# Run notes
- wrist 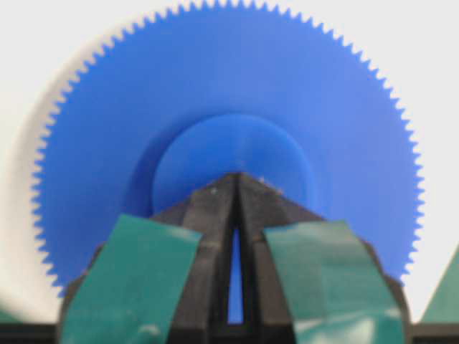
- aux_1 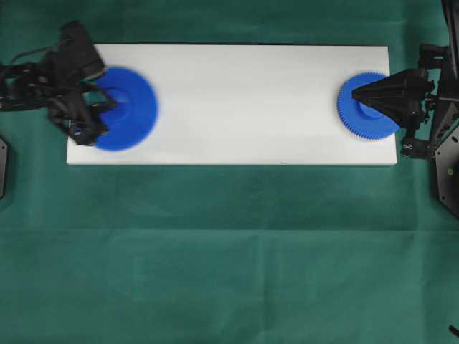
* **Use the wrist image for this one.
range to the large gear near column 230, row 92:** 16.1 centimetres
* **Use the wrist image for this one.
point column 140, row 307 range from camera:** 6.5 centimetres
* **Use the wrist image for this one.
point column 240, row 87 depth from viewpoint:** 16.1 centimetres
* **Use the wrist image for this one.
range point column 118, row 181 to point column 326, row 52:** 8.6 centimetres
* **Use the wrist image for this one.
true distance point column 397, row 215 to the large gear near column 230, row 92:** 7.4 centimetres
